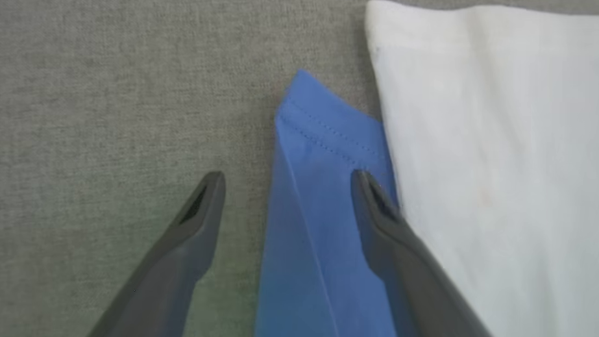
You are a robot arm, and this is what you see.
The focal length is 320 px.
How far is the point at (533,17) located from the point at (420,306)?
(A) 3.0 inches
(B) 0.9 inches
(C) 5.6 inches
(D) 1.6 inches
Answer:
C
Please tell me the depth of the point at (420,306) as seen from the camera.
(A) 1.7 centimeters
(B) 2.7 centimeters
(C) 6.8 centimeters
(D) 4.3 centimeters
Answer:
C
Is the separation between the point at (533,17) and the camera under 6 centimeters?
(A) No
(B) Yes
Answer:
A
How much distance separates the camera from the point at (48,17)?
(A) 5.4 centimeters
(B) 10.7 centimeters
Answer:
B
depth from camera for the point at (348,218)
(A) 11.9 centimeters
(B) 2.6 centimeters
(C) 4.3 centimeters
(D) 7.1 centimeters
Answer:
A
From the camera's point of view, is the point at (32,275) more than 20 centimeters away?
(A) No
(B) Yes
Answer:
A
